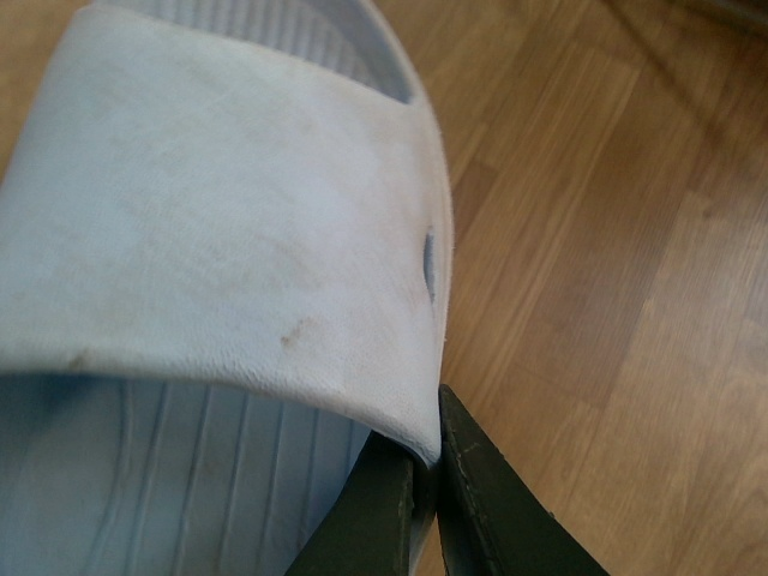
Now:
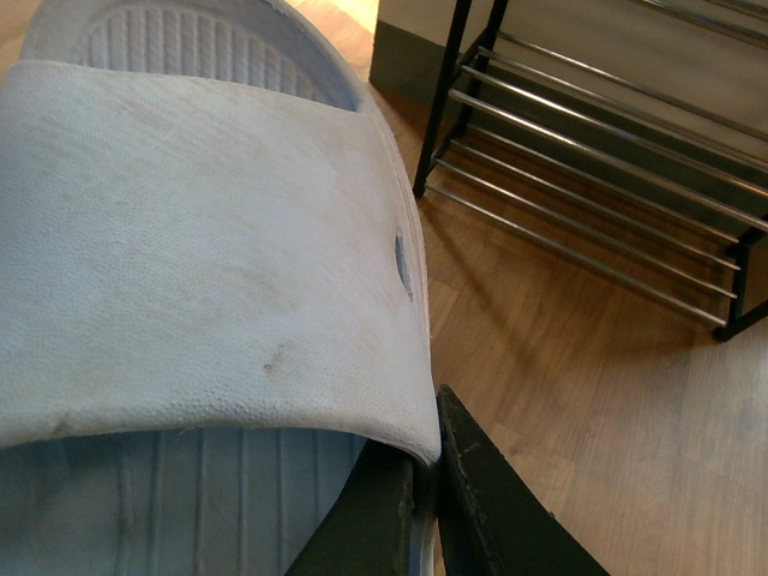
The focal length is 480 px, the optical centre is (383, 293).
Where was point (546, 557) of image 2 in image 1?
on the gripper
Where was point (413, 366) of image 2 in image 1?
moved
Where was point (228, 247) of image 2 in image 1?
moved
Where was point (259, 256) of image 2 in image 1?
moved
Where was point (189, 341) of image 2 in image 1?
moved
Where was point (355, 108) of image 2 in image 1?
moved
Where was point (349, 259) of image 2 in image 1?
moved
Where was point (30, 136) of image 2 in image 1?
moved
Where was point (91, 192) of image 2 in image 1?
moved
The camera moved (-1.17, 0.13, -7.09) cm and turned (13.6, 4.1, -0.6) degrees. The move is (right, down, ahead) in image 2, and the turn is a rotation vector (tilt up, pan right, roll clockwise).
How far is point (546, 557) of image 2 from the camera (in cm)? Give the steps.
In image 1: it moves with the camera, so can't triangulate
Estimated depth ~ 5.8 cm
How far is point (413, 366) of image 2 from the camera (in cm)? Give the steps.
In image 1: it moved, so can't triangulate
Estimated depth ~ 8.0 cm
